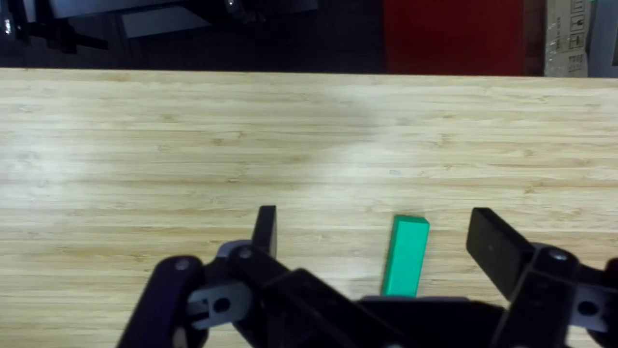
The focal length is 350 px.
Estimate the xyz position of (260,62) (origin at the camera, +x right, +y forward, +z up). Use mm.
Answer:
(-166, 1216, 389)

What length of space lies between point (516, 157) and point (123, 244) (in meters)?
0.378

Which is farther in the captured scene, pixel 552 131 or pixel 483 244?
pixel 552 131

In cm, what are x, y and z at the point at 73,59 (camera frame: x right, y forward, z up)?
(-79.3, 119.4, 39.3)

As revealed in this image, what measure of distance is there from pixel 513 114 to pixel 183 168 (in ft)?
0.991

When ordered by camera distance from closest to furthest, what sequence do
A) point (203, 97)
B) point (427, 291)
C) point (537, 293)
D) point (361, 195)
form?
1. point (537, 293)
2. point (203, 97)
3. point (361, 195)
4. point (427, 291)

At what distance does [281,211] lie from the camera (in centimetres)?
33.4

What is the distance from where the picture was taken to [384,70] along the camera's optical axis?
4.036ft

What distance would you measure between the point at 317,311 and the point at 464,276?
318mm

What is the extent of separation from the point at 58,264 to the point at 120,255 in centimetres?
6.2

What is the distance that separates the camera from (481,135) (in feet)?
1.055

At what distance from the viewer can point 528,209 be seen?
0.338 meters

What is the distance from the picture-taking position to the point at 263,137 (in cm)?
31.8

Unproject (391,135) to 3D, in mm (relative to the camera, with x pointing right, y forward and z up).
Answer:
(75, 320, 36)

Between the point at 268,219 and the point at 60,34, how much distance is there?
587 mm

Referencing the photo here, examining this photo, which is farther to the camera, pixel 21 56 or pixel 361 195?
pixel 21 56

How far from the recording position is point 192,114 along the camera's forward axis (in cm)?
31.3

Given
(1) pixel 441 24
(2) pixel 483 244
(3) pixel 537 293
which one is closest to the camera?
(3) pixel 537 293

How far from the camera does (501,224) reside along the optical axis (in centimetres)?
13.9

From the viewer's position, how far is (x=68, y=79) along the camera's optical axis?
0.305 m

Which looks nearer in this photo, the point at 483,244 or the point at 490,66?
the point at 483,244

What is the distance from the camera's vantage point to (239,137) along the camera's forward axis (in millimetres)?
318

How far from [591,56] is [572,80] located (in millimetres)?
1075
